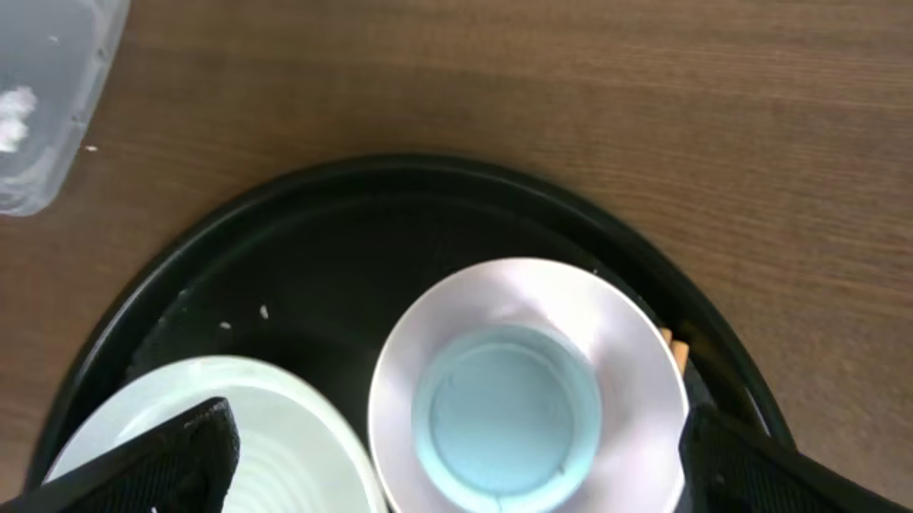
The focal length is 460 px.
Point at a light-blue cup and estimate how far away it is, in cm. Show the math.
Pixel: (505, 401)
Opposite edges: (412, 418), (601, 418)
Apparent size = 601 - 412 = 189 px
Real size ~ 8.1 cm
Distance = focal length * real size / apparent size = 460 * 8.1 / 189 = 19.7 cm
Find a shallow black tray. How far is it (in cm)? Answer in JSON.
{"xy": [324, 248], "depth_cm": 25.9}
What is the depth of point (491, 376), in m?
0.211
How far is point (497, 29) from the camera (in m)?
0.282
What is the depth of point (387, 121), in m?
0.278
